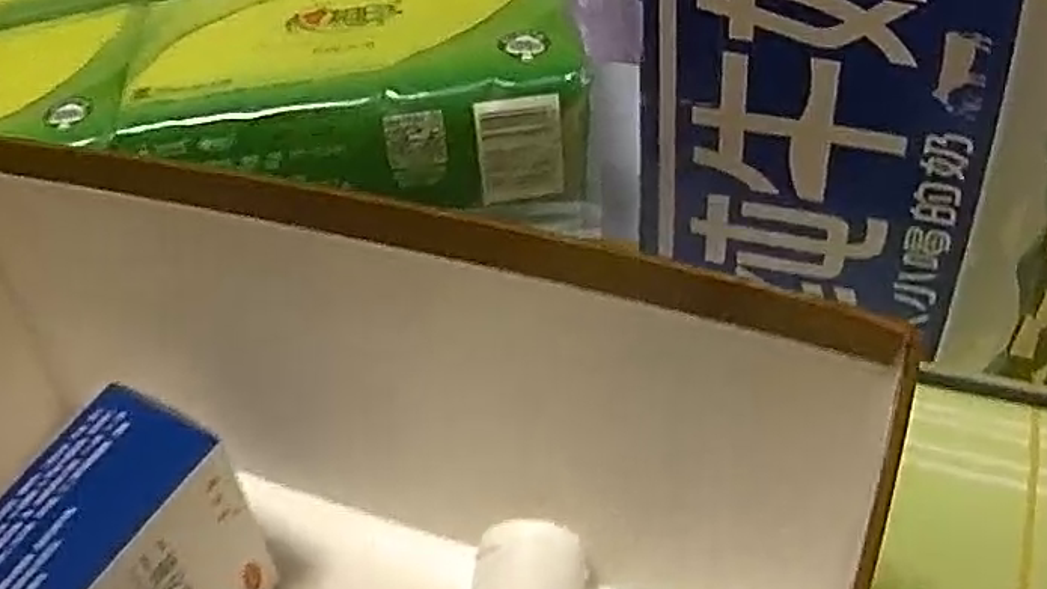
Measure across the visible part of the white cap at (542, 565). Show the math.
True size ≈ 2.7 cm
Opposite edges: (476, 560), (586, 569)
Size in the image = √((586 − 476)² + (569 − 560)²) = 110 px
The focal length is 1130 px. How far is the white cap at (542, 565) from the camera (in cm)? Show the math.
Depth = focal length × true size ÷ size in the image = 1130 × 2.7 ÷ 110 = 27.7 cm
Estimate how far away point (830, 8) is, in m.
0.25
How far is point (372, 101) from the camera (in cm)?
29.4
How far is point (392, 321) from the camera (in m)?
0.25
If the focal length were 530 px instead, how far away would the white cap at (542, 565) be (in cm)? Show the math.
Depth = focal length × true size ÷ size in the image = 530 × 2.7 ÷ 110 = 13.0 cm
